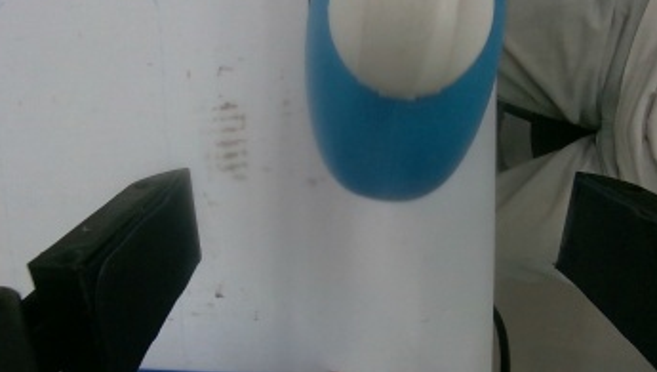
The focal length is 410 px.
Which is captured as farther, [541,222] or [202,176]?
[541,222]

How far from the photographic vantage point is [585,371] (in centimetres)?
105.0

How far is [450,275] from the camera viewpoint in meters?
0.374

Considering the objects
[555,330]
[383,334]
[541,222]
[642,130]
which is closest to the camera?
[383,334]

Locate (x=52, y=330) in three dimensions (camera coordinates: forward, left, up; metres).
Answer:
(0.063, 0.042, -0.022)

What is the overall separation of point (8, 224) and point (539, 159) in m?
0.610

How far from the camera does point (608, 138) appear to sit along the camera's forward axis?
1.524ft

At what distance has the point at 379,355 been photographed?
0.391 m

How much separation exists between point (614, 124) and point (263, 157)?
387mm

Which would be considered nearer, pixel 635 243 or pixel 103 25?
pixel 635 243

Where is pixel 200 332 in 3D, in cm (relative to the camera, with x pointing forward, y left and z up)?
(41.0, 12.4, -14.3)

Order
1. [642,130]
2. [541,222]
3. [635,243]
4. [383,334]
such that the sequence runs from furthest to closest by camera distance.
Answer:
[541,222], [642,130], [383,334], [635,243]

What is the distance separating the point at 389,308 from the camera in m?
0.384

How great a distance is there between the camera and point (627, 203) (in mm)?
74

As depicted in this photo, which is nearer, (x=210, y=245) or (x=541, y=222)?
(x=210, y=245)

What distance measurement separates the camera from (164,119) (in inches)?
15.30

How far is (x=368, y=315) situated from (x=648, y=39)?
1.313ft

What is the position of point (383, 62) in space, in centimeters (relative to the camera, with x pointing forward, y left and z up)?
(8.3, -1.1, 2.5)

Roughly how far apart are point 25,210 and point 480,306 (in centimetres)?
45.1

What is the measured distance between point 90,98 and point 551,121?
55.4cm

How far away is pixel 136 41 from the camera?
0.383 m

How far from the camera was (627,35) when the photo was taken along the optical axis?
0.420 m
